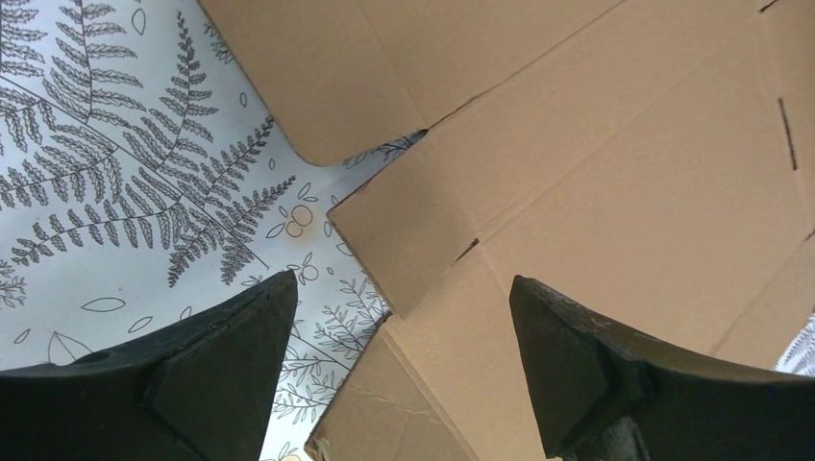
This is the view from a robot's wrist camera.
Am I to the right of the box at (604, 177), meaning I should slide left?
Nope.
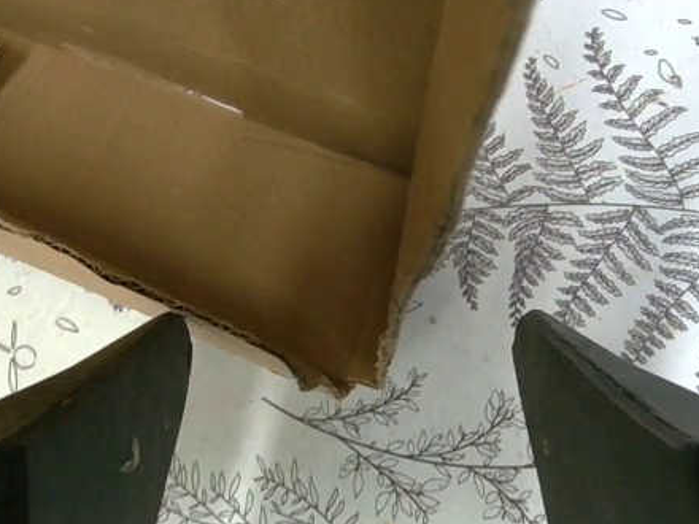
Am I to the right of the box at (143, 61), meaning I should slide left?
Yep.
